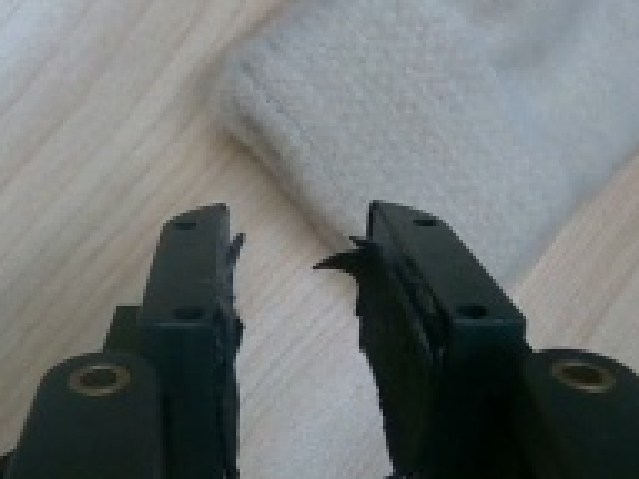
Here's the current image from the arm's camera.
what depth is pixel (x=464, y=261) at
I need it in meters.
About 0.092 m.

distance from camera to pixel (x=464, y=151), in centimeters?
About 15.7 cm.

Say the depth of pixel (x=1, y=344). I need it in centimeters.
About 13.6 cm.

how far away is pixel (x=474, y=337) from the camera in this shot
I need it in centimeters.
About 7.8 cm.

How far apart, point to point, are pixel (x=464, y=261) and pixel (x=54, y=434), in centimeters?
About 5.3 cm.

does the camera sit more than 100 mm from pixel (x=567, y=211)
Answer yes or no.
Yes.

